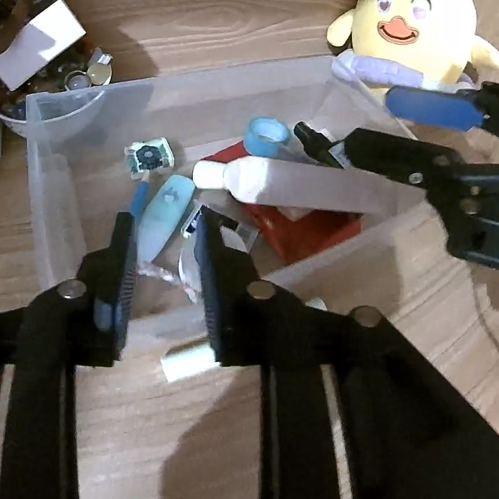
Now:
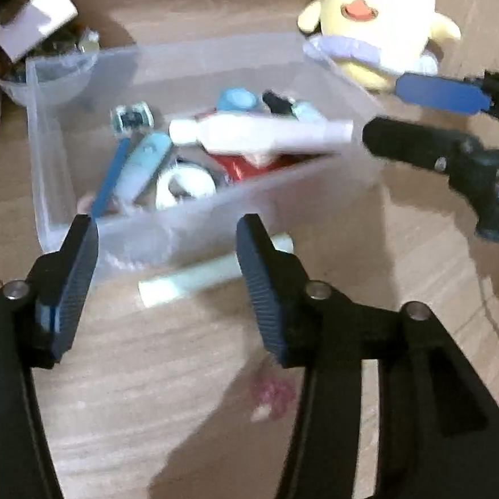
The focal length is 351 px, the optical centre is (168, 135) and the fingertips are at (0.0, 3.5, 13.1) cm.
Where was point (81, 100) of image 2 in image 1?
[91, 133]
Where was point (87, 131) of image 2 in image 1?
[99, 171]
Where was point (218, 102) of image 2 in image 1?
[245, 134]
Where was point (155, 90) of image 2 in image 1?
[174, 117]
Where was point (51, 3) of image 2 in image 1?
[54, 24]
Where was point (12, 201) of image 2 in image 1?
[14, 254]
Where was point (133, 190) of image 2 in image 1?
[153, 250]
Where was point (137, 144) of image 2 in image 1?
[156, 191]
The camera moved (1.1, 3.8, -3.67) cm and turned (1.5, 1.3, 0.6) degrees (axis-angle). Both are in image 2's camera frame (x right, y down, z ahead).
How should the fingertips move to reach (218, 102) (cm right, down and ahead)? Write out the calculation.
Match in image 1: (245, 134)
Lens distortion: small
Without the rotation = (245, 134) rotated by (-1.5, -1.3, -0.6) degrees = (237, 142)
Disparity in y = 142 - 102 = 40 px
Pixels from centre = 142 - 135 = 7 px
Depth = (focal length * move down - pixels from centre * move ahead) / disparity = (351 * 3.8 - 7 * (-3.67)) / 40 = (1333.8 - (-25.69)) / 40 = 1359.49 / 40 = 34.0 cm
Right of the camera = (x - centre x) * depth / focal length = (218 - 168) * 34.0 / 351 = 4.8 cm
Down from the camera = (y - centre y) * depth / focal length = (102 - 135) * 34.0 / 351 = -3.2 cm
From the fingertips = (right, down, depth) - fingertips = (4.8, -3.2, 34.0) - (0.0, 3.5, 13.1) = (4.8, -6.7, 20.9) cm
Would closing now pinch that exact spot? no
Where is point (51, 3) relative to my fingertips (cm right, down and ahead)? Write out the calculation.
Match in image 1: (54, 24)
Lens distortion: too large to triangulate
Estimated depth ~ 27.1 cm
Right of the camera ~ -9.9 cm
Down from the camera ~ -11.2 cm
From the fingertips = (right, down, depth) - fingertips = (-9.9, -11.2, 27.1) - (0.0, 3.5, 13.1) = (-9.9, -14.7, 14.0) cm
Would closing now pinch that exact spot? no
